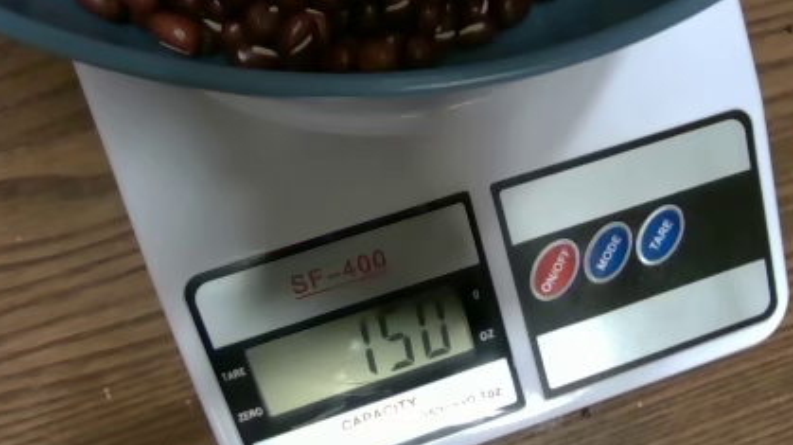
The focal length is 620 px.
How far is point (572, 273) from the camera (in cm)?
15.2
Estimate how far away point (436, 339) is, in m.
0.149
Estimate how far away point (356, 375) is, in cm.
14.7
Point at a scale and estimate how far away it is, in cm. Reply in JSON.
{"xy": [434, 281], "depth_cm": 14.6}
